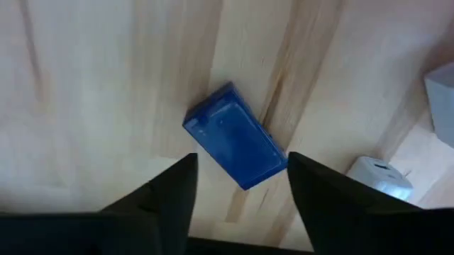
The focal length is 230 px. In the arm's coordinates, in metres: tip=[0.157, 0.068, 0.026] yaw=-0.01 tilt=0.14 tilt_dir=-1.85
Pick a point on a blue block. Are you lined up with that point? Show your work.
Blue block: pixel (234, 136)
Where the gripper would land: (245, 135)
Gap right in the picture ≈ -0.007 m
Gap up in the picture ≈ -0.001 m
Picture right, in the arm's axes = (cos(yaw), sin(yaw)) = (cos(-0.01), sin(-0.01)) = (1.000, -0.010)
Picture up, in the arm's axes = (-sin(yaw), cos(yaw)) = (0.010, 1.000)
Move = gap right · picture right + gap up · picture up = -0.007 · (1.000, -0.010) + (-0.001) · (0.010, 1.000) = (-0.007, -0.001) m
New position = tip + move = (0.157, 0.068) + (-0.007, -0.001) = (0.150, 0.067) m
Distance to move = √((-0.007)² + (-0.001)²) = 0.007 m
Lined up (within 0.02 m)? 0.007 < 0.02, so yes
